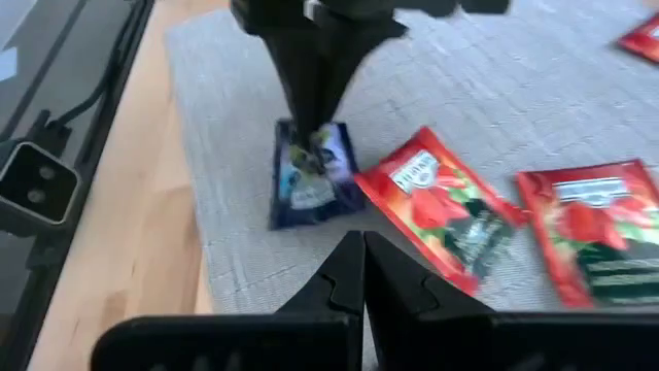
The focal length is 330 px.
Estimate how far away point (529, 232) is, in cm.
17.1
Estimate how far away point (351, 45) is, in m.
0.15
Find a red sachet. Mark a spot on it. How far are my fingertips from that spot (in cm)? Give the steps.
Where the fingertips would meet: at (363, 243), depth ≈ 10.9 cm
Red sachet: at (458, 222), depth ≈ 17.3 cm
Ahead = object depth − fingertip depth = 17.3 − 10.9 = 6.4 cm
Right of the fingertips ≈ 5.6 cm
Down from the fingertips ≈ 0.0 cm
Total distance = √(ahead² + right² + down²) = √(6.4² + 5.6² + 0.0²) = 8.5 cm
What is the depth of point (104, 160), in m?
0.25
